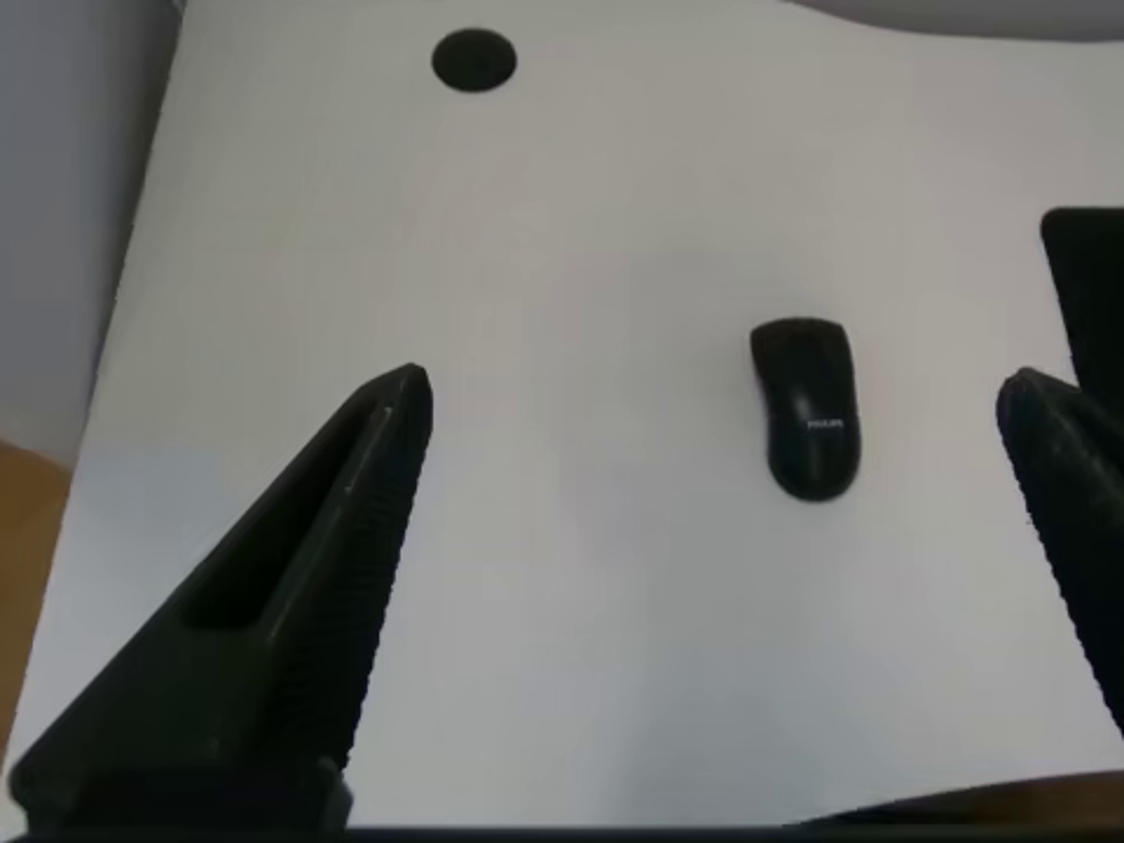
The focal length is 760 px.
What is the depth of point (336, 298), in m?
0.462
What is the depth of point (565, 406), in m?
0.451
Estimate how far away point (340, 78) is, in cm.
51.9
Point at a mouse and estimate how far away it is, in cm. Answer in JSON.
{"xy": [806, 410], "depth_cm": 42.7}
